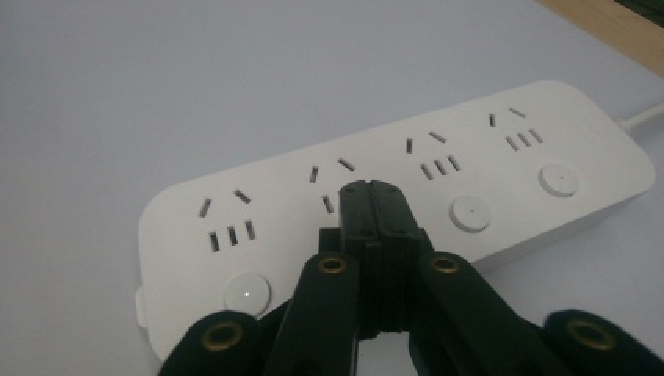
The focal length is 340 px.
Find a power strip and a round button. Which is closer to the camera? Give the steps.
Power strip: at (512, 166), depth: about 13.9 cm
Round button: at (248, 290), depth: about 10.9 cm
Depths: 10.9 < 13.9
Closer: round button
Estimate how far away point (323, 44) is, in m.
0.22
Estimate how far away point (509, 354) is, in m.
0.05
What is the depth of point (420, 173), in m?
0.14
